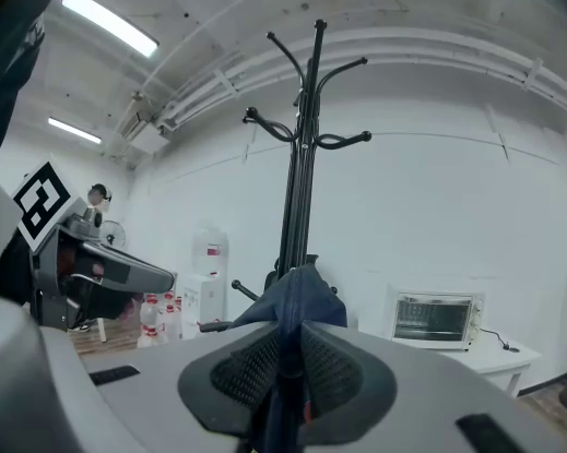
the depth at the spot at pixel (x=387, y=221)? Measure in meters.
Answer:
1.126 m or so.
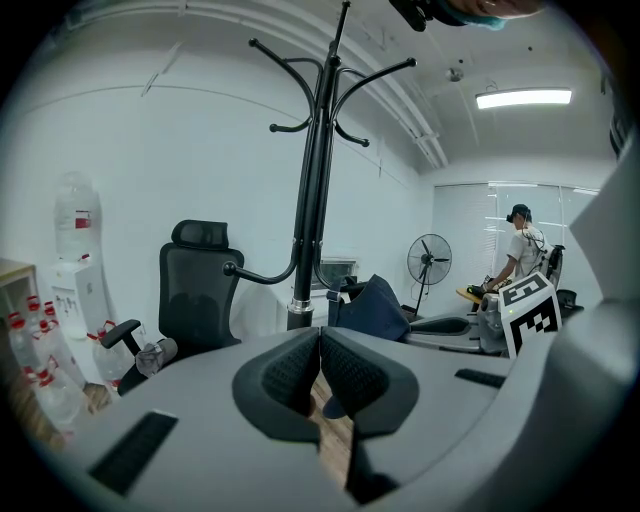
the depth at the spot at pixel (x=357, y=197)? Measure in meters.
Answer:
1.742 m or so.
